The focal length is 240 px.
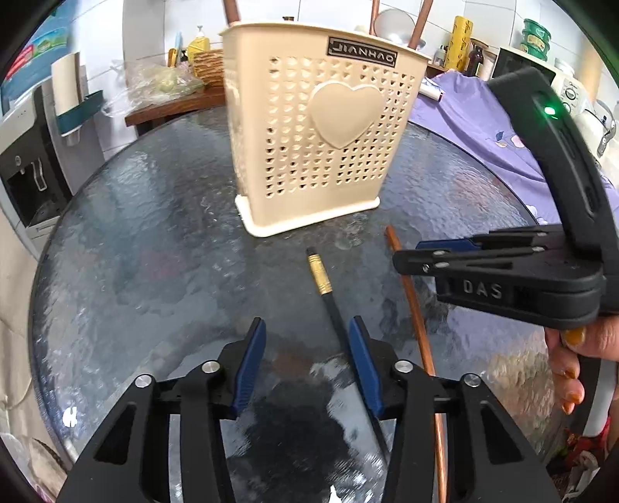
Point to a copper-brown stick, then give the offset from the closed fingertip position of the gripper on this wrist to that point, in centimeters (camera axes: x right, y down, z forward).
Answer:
[414,309], offset (7.8, 0.2, 3.0)

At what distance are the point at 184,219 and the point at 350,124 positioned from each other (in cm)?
16.2

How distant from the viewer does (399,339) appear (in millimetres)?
145

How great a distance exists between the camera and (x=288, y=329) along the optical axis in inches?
5.69

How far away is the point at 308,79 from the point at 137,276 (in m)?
0.18

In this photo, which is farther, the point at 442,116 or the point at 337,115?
the point at 442,116

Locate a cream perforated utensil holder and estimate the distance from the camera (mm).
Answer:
[317,139], 139 mm

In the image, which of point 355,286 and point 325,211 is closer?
point 355,286

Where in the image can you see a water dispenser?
[27, 166]

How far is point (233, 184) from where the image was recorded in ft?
0.77

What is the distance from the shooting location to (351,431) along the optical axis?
0.351 feet

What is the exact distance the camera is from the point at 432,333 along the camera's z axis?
14.9 centimetres

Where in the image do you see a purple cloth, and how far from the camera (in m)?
[483,124], 0.575 m

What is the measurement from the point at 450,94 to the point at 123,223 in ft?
3.75

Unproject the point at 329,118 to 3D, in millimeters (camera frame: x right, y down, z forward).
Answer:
(13, -88, 128)

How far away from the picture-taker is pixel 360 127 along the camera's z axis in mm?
142

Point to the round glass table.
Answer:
(135, 231)

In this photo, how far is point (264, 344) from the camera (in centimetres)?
11.5

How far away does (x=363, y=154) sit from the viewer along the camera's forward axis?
169 millimetres

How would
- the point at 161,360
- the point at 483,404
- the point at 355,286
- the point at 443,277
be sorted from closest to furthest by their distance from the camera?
the point at 483,404 < the point at 443,277 < the point at 161,360 < the point at 355,286

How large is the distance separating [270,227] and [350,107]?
109 mm

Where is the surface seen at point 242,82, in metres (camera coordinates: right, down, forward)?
(-0.034, -0.092, 0.094)

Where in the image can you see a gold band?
(319,272)
